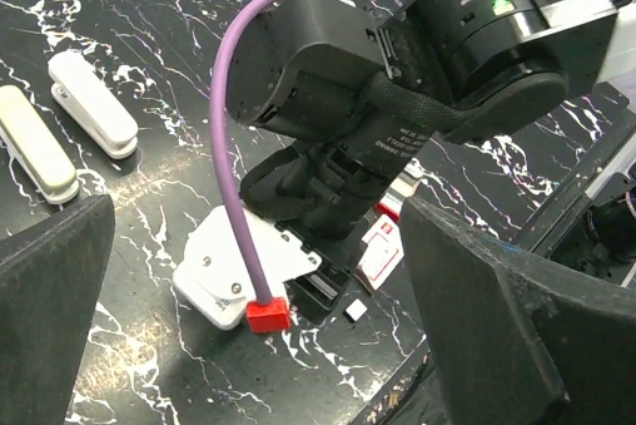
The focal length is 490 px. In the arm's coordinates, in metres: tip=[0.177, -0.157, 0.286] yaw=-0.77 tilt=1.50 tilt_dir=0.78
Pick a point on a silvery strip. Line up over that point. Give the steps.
Silvery strip: pixel (322, 287)
Going straight down, the gripper lands at: (171, 379)
Error right in the image ≈ 0.072 m
Error up in the image ≈ 0.028 m
Image right, in the arm's axes = (cos(yaw), sin(yaw)) = (cos(-0.77), sin(-0.77)) = (0.718, -0.696)
Image up, in the arm's axes = (-sin(yaw), cos(yaw)) = (0.696, 0.718)
Move = error right * image right + error up * image up = 0.072 * (0.718, -0.696) + 0.028 * (0.696, 0.718) = (0.071, -0.030) m
New position = tip + move = (0.177, -0.157) + (0.071, -0.030) = (0.248, -0.187) m
Distance to move = sqrt(0.071^2 + (-0.030)^2) = 0.077 m
Lined up before moving (within 0.02 m)? 0.077 >= 0.02, so no
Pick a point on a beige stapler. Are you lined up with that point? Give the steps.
Beige stapler: pixel (31, 143)
Going straight down, the gripper lands at: (171, 379)
Error right in the image ≈ -0.135 m
Error up in the image ≈ 0.161 m
Image right, in the arm's axes = (cos(yaw), sin(yaw)) = (cos(-0.77), sin(-0.77)) = (0.718, -0.696)
Image up, in the arm's axes = (-sin(yaw), cos(yaw)) = (0.696, 0.718)
Move = error right * image right + error up * image up = -0.135 * (0.718, -0.696) + 0.161 * (0.696, 0.718) = (0.015, 0.210) m
New position = tip + move = (0.177, -0.157) + (0.015, 0.210) = (0.192, 0.053) m
Distance to move = sqrt(0.015^2 + 0.210^2) = 0.211 m
Lined up (within 0.02 m)? 0.211 >= 0.02, so no
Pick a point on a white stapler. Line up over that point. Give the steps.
White stapler: pixel (94, 104)
Going straight down, the gripper lands at: (171, 379)
Error right in the image ≈ -0.095 m
Error up in the image ≈ 0.210 m
Image right, in the arm's axes = (cos(yaw), sin(yaw)) = (cos(-0.77), sin(-0.77)) = (0.718, -0.696)
Image up, in the arm's axes = (-sin(yaw), cos(yaw)) = (0.696, 0.718)
Move = error right * image right + error up * image up = -0.095 * (0.718, -0.696) + 0.210 * (0.696, 0.718) = (0.078, 0.217) m
New position = tip + move = (0.177, -0.157) + (0.078, 0.217) = (0.255, 0.060) m
Distance to move = sqrt(0.078^2 + 0.217^2) = 0.231 m
Lined up before moving (within 0.02 m)? 0.231 >= 0.02, so no
